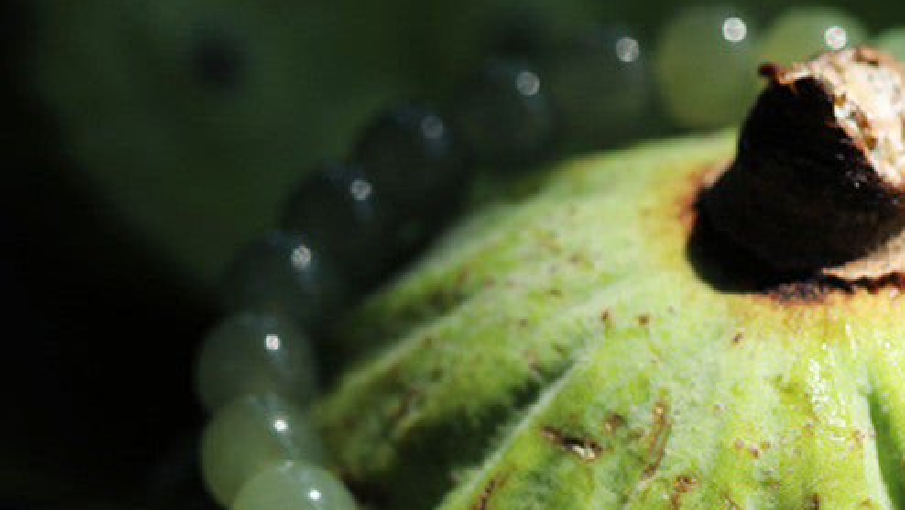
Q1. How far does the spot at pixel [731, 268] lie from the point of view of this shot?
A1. 190 mm

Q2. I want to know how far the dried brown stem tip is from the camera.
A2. 184 mm

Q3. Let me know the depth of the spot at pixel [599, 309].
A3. 188 mm

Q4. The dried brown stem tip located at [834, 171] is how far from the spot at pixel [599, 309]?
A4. 18 mm

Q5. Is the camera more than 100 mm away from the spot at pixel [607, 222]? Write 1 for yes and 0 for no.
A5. 1

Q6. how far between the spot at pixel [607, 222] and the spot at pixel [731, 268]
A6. 11 mm

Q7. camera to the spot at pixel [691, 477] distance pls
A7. 181 mm

